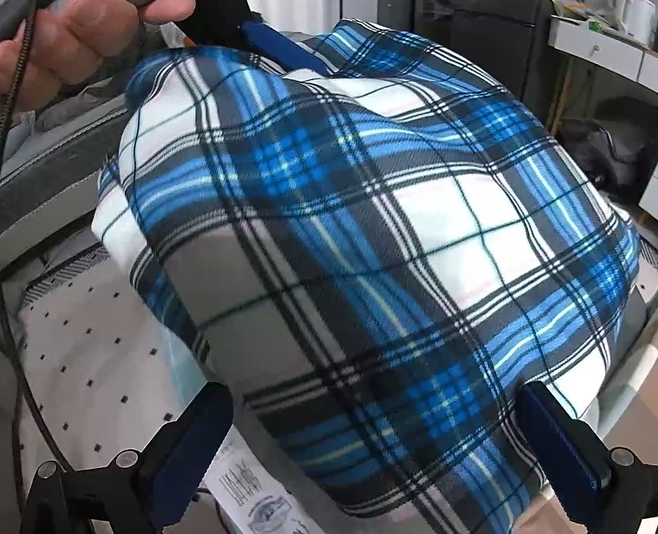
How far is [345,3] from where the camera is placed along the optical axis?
1995mm

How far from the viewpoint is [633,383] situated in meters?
0.17

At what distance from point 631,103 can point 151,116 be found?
71.14 inches

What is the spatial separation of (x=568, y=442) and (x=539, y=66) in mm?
1635

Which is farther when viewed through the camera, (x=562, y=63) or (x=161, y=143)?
(x=562, y=63)

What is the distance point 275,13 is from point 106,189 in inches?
113.79

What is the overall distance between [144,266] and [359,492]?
0.304 ft

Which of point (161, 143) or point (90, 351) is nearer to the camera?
point (161, 143)

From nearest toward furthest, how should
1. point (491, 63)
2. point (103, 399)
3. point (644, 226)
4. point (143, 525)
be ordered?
point (143, 525), point (103, 399), point (644, 226), point (491, 63)

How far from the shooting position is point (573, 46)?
83.9 cm

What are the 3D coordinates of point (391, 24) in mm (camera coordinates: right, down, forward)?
(342, -1604, 1770)

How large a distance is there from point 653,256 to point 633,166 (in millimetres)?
416

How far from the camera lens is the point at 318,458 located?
8.3 centimetres

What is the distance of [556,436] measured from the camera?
6.9 centimetres

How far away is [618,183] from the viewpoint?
1010 millimetres

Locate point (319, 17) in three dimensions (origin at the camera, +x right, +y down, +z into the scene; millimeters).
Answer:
(-162, -2091, 2270)

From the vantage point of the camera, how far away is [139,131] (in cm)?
9.6

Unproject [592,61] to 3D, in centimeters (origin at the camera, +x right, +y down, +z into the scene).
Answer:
(95.1, -81.7, 80.3)

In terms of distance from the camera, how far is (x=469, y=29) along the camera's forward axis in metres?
1.25

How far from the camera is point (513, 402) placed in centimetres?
9.4

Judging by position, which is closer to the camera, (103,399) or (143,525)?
(143,525)

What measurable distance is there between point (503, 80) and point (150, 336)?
1.71 m

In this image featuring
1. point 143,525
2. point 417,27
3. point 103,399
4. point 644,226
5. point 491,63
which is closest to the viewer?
point 143,525
